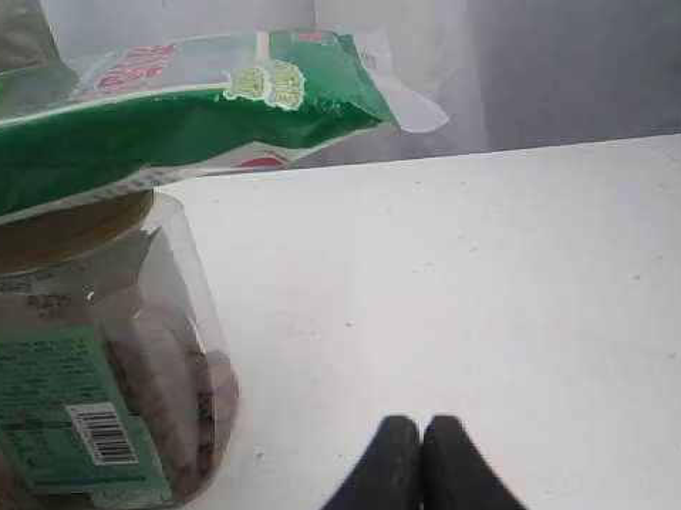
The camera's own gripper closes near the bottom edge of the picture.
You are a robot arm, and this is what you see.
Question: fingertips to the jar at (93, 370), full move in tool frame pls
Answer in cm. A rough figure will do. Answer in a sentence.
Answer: Using the gripper's own axes, the move from the fingertips to the jar at (93, 370) is 13 centimetres left, 5 centimetres down and 17 centimetres forward.

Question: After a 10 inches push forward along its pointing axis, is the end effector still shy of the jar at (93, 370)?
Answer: nope

